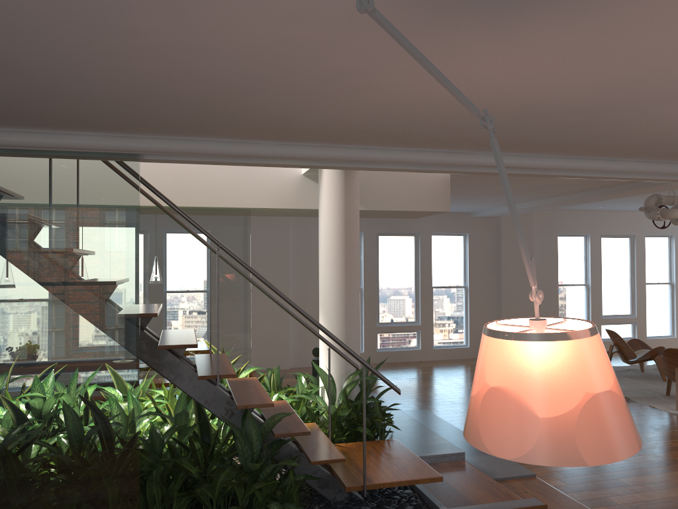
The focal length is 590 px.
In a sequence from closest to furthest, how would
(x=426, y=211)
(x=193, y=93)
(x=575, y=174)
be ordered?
(x=193, y=93) → (x=575, y=174) → (x=426, y=211)

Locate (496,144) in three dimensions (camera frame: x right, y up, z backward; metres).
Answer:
(0.31, 0.21, -1.14)

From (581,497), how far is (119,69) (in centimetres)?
434

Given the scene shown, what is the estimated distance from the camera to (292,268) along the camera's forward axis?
398 inches

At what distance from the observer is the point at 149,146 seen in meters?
2.67

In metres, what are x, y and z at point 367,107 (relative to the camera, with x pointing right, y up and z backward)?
(0.11, 0.55, -2.21)

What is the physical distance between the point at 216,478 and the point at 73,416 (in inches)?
30.7

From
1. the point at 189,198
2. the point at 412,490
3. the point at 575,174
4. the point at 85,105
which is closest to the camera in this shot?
the point at 85,105

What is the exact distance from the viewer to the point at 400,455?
3766 millimetres

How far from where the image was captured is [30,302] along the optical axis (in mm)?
2620

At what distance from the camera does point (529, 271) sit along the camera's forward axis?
47.6 inches

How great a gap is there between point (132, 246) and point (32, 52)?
1234 millimetres

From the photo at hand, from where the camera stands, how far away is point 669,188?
6.86 m

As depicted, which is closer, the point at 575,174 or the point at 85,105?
the point at 85,105

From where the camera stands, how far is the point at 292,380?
29.5ft

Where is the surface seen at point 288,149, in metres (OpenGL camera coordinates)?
(-0.24, 0.51, -2.83)

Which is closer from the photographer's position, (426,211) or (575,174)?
(575,174)

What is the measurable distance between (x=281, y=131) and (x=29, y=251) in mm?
1248

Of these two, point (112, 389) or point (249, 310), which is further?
point (249, 310)

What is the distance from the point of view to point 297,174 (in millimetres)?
5317

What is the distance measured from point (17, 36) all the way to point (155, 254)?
3.75 metres

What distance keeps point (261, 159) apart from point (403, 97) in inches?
42.6

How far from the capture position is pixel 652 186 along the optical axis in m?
6.68
